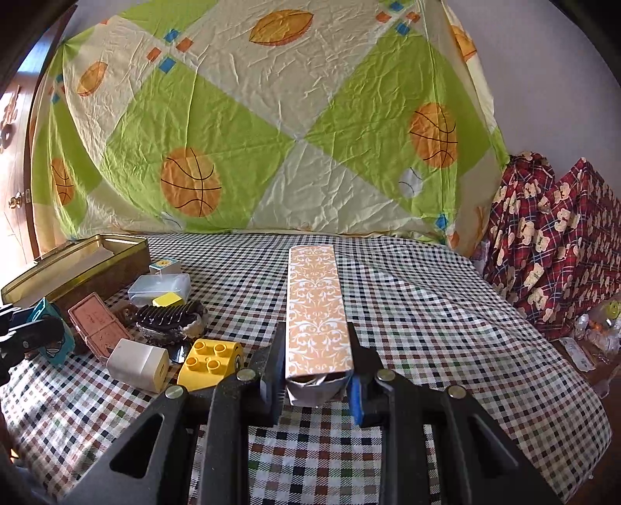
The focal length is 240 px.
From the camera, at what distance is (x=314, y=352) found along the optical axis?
8.4 centimetres

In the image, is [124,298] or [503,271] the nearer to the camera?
[124,298]

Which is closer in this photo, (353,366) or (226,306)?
(353,366)

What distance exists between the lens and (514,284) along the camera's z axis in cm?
46.2

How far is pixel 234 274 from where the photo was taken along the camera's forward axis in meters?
0.341

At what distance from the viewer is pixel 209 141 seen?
0.415m

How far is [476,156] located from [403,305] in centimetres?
49.2

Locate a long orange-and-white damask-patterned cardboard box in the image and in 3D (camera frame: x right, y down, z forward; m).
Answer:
[316, 311], at (0.001, 0.018, 0.099)

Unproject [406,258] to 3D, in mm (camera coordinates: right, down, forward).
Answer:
(172, -17, 418)

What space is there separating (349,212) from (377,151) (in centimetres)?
14.7

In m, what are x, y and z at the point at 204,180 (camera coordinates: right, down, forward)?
(-0.232, -0.185, 0.448)

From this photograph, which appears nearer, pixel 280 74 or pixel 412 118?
pixel 280 74

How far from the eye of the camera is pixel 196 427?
2.41 inches

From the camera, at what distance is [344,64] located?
0.367m

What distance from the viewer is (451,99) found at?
392 mm

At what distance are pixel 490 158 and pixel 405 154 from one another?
29.4 centimetres

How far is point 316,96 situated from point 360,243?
1.068ft

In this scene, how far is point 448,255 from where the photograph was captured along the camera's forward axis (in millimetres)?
426
